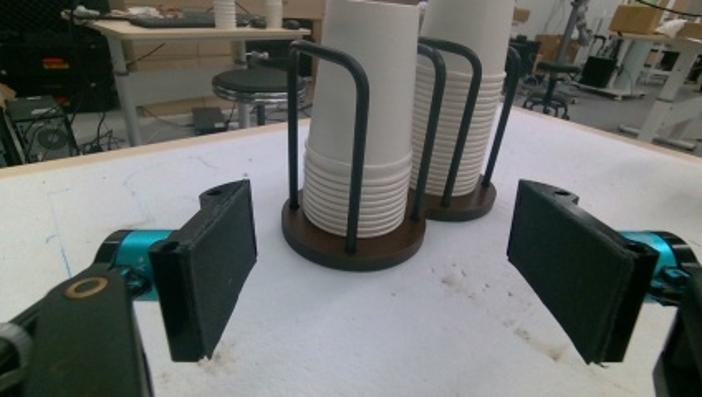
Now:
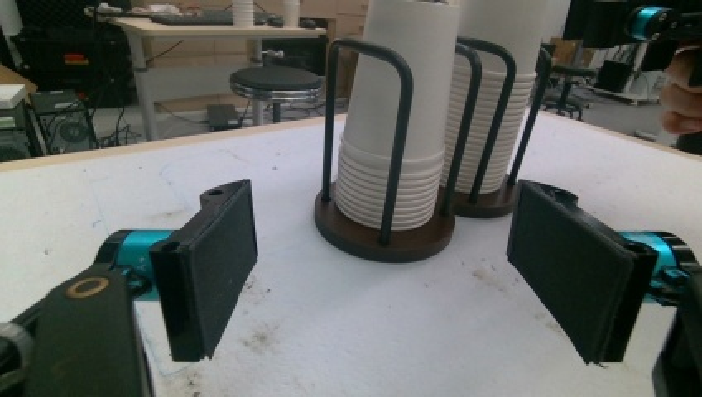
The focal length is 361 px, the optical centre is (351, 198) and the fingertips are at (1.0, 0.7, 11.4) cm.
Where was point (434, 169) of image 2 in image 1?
[401, 174]
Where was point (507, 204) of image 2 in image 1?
[480, 206]
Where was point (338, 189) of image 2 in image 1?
[305, 196]
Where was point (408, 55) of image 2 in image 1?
[364, 58]
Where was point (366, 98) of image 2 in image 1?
[327, 103]
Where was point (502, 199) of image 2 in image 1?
[476, 201]
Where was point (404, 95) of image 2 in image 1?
[360, 99]
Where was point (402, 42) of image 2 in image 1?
[359, 45]
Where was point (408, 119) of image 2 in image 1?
[366, 125]
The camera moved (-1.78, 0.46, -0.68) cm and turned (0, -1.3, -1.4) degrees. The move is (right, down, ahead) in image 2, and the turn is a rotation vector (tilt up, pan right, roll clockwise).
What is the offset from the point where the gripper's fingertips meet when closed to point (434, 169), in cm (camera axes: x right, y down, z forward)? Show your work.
Match in image 1: (401, 174)
Lens distortion: small
With the camera's turn undone = (401, 174) rotated by (0, 1.3, 1.4) degrees = (410, 175)
Parallax in x = 410 - 434 = -24 px
Pixels from centre = 410 - 351 = 59 px
Depth = (focal length * move right - pixels from centre * move ahead) / parallax = (361 * (-1.78) - 59 * (-0.68)) / (-24) = (-642.58 - (-40.12)) / (-24) = -602.46 / (-24) = 25.1 cm
Right of the camera = (x - centre x) * depth / focal length = (434 - 351) * 25.1 / 361 = 5.8 cm
Down from the camera = (y - centre y) * depth / focal length = (169 - 198) * 25.1 / 361 = -2.0 cm
Offset = (right, down, depth) - fingertips = (5.8, -2.0, 25.1) - (1.0, 0.7, 11.4) = (4.8, -2.7, 13.7) cm
Between the fingers? no
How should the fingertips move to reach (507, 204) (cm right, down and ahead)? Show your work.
Match in image 1: (480, 206)
Lens distortion: small
With the camera's turn undone = (480, 206) rotated by (0, 1.3, 1.4) degrees = (489, 209)
Parallax in x = 489 - 507 = -18 px
Pixels from centre = 489 - 351 = 138 px
Depth = (focal length * move right - pixels from centre * move ahead) / parallax = (361 * (-1.78) - 138 * (-0.68)) / (-18) = (-642.58 - (-93.84)) / (-18) = -548.74 / (-18) = 30.5 cm
Right of the camera = (x - centre x) * depth / focal length = (507 - 351) * 30.5 / 361 = 13.2 cm
Down from the camera = (y - centre y) * depth / focal length = (204 - 198) * 30.5 / 361 = 0.5 cm
Offset = (right, down, depth) - fingertips = (13.2, 0.5, 30.5) - (1.0, 0.7, 11.4) = (12.2, -0.2, 19.1) cm
Between the fingers? no
